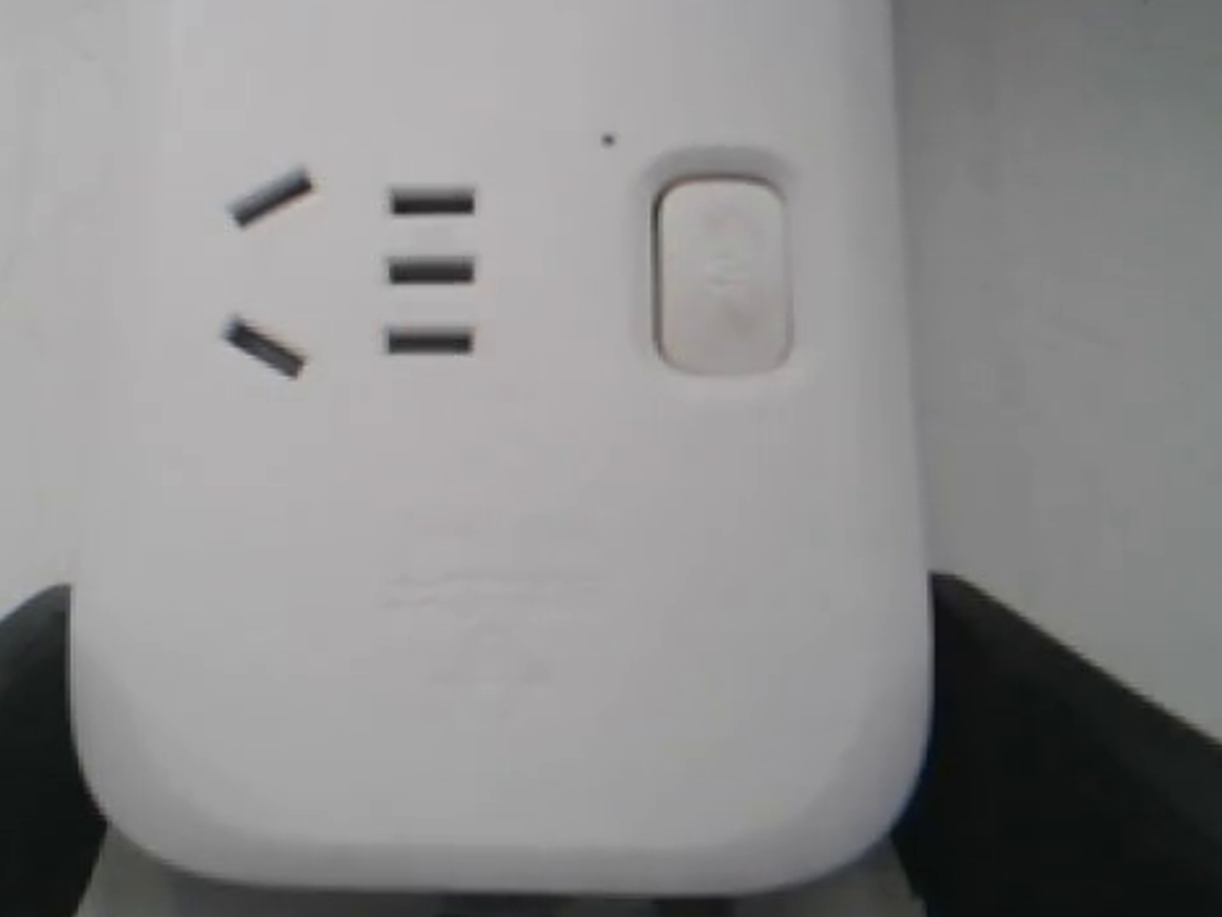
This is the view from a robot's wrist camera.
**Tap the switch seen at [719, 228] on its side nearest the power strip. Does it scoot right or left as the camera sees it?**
Right

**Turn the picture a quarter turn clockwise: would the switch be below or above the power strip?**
Below

